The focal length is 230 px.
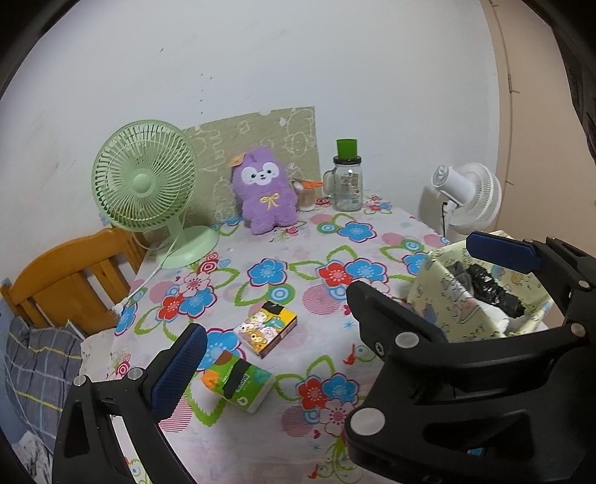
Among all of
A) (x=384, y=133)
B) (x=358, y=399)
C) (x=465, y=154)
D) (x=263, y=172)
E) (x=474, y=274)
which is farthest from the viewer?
(x=465, y=154)

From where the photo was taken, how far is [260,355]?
10.46 inches

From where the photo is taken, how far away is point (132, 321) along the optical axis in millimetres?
338

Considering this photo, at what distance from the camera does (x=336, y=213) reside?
589 millimetres

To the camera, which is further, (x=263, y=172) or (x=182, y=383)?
(x=263, y=172)

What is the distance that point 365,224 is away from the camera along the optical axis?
525mm

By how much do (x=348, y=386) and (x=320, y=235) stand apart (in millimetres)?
340

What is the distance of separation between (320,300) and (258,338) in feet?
0.386

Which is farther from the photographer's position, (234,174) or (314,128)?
(314,128)

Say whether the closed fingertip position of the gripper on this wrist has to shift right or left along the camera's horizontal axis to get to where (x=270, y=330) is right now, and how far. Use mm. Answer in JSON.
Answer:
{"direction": "left", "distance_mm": 38}

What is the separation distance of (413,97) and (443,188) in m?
0.350

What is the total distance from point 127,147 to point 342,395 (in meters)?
0.491

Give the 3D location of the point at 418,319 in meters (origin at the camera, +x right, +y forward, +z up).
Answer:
(0.039, 0.066, -0.019)

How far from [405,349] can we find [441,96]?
39.66 inches

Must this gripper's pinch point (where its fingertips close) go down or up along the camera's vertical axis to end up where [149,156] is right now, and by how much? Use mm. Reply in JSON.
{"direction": "up", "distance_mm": 213}

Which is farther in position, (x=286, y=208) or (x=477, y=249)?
(x=286, y=208)

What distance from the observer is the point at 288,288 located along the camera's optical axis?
378mm

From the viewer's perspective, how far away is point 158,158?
0.312m

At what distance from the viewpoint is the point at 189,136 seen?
48.2 centimetres

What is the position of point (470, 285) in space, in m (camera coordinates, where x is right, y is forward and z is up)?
(0.203, 0.218, -0.030)

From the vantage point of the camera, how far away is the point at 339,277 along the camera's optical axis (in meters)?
0.385

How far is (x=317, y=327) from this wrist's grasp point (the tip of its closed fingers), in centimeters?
18.8

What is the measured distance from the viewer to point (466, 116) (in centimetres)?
66.8

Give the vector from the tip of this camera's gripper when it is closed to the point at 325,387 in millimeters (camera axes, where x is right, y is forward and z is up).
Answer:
(29, 103, -112)

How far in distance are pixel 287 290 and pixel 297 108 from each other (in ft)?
1.622

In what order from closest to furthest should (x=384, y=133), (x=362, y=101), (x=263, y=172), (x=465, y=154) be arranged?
1. (x=263, y=172)
2. (x=362, y=101)
3. (x=384, y=133)
4. (x=465, y=154)

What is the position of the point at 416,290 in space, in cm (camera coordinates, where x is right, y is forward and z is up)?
(15.6, 27.9, -4.0)
